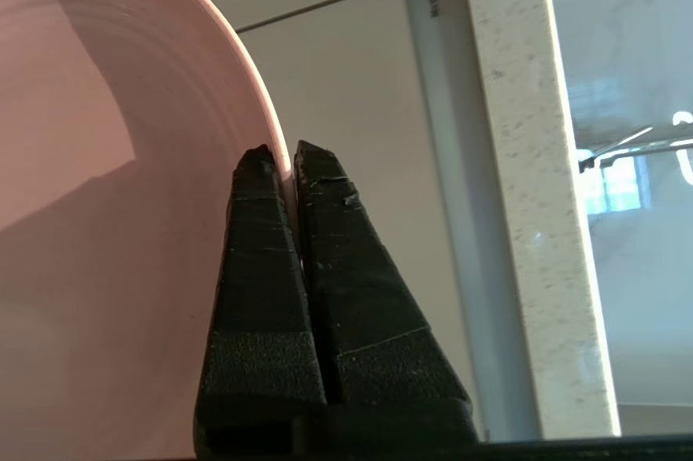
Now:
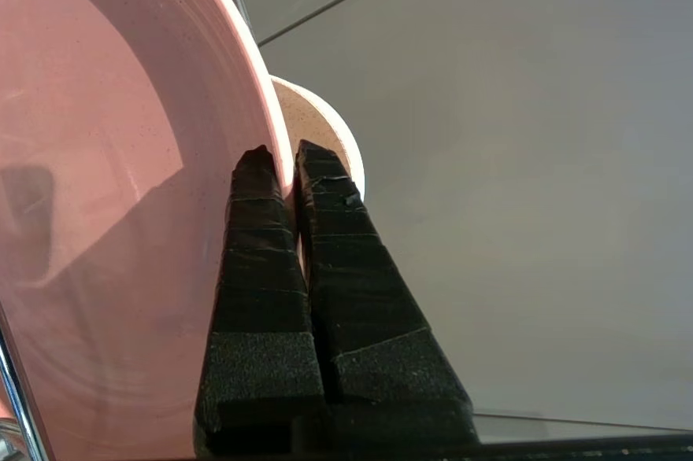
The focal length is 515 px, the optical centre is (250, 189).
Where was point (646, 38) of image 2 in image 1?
[372, 139]
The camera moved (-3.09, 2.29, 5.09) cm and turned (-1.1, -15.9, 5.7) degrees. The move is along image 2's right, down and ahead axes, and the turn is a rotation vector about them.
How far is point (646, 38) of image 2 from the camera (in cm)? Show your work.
In image 1: (372, 139)
Lens distortion: too large to triangulate
Depth ≈ 25.3 cm
